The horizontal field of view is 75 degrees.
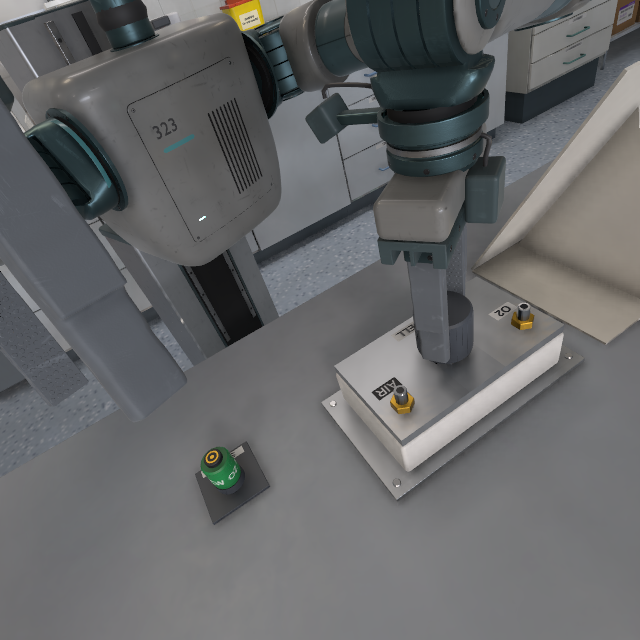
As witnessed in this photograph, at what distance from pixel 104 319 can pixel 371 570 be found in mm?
314

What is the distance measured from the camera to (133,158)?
541mm

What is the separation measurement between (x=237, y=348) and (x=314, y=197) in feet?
5.917

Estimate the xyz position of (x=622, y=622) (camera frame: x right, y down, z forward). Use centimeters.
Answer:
(20.8, 20.8, 28.6)

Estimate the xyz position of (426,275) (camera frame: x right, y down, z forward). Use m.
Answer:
(0.080, -0.033, 0.310)

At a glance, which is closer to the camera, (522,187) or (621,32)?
(522,187)

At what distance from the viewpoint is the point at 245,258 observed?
0.974m

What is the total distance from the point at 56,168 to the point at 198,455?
0.381 metres

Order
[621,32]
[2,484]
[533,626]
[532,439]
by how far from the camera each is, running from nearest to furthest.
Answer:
[533,626]
[532,439]
[2,484]
[621,32]

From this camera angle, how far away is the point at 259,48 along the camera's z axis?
0.635 metres

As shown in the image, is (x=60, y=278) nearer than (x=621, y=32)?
Yes

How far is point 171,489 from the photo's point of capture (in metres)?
0.449

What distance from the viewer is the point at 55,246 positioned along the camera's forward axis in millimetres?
131

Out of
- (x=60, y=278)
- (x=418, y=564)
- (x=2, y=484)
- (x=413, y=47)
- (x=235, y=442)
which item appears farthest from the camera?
(x=2, y=484)

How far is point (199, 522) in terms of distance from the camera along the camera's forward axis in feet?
1.356

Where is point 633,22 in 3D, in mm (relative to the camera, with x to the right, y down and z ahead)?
(2367, -2246, 3134)

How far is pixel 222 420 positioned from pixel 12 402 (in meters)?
2.041

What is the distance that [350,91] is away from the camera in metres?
2.052

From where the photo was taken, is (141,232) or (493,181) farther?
(141,232)

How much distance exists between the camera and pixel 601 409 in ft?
1.302

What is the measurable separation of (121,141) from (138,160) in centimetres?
2.9

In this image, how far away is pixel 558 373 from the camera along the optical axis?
430 mm

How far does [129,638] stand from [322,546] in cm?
17.9
